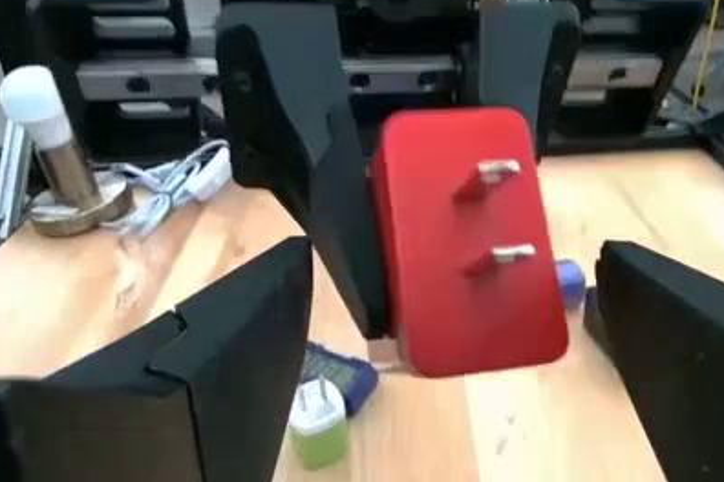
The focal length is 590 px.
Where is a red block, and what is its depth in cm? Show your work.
Position in the image: (478, 316)
Opposite edges: (448, 110), (486, 369)
Size in the image = sqrt((486 - 448)^2 + (369 - 110)^2) = 262 px
Actual size: about 4.5 cm
Depth = focal length * actual size / size in the image = 590 * 4.5 / 262 = 10.1 cm
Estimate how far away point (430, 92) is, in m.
0.177
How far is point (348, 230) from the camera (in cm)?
11.4
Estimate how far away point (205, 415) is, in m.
0.062
